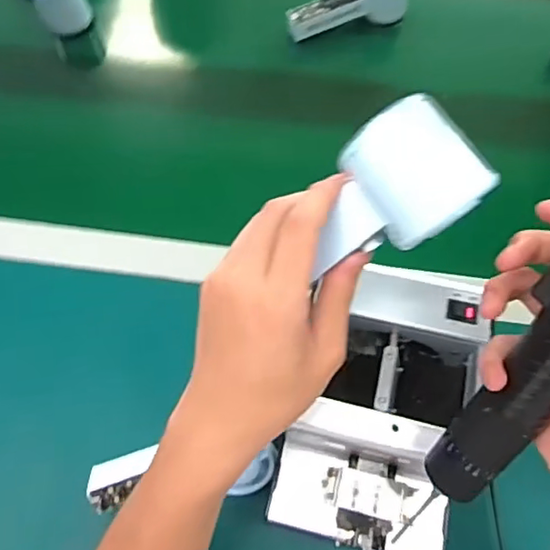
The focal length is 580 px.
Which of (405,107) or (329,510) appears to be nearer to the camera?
(405,107)

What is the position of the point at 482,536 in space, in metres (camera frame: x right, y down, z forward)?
(0.165, 0.208, 0.469)

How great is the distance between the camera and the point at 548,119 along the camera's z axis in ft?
2.826

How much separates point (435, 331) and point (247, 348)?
0.167m

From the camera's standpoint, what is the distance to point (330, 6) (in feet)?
2.185

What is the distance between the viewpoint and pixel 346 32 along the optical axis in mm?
747

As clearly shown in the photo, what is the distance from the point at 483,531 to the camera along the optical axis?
0.469m

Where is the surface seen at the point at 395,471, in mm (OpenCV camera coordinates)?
(86, 140, 422)

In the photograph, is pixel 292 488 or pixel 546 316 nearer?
pixel 546 316

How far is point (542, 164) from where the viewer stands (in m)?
0.914

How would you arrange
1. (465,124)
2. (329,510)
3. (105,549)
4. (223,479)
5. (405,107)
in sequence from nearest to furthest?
(405,107) < (223,479) < (105,549) < (329,510) < (465,124)

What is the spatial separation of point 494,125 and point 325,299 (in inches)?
27.89

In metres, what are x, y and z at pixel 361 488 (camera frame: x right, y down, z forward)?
(0.058, 0.143, 0.395)

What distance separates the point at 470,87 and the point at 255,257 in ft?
2.277

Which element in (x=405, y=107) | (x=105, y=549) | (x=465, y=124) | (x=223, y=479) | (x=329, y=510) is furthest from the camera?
(x=465, y=124)

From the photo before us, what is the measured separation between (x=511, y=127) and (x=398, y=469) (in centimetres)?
66.0

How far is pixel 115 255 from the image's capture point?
608 millimetres

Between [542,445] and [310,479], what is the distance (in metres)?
0.176

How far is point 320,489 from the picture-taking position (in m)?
0.422

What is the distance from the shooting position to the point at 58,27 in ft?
2.268

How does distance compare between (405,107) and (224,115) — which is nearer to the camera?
(405,107)

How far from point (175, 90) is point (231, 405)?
77.1 centimetres

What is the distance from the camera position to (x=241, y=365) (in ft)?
0.974
